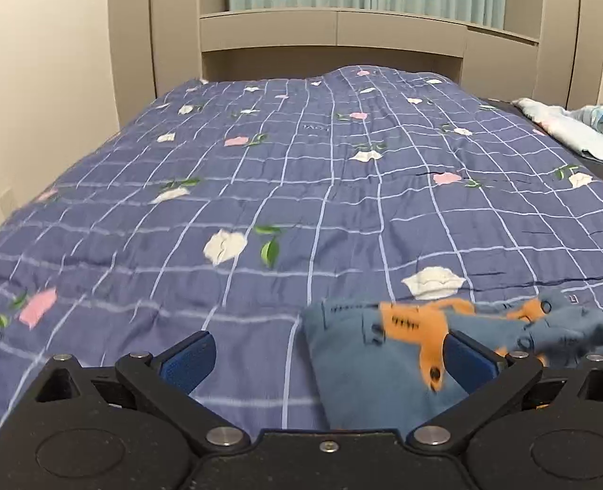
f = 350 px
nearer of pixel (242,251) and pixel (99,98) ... pixel (242,251)
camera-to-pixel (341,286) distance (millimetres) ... 289
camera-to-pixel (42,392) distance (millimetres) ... 67
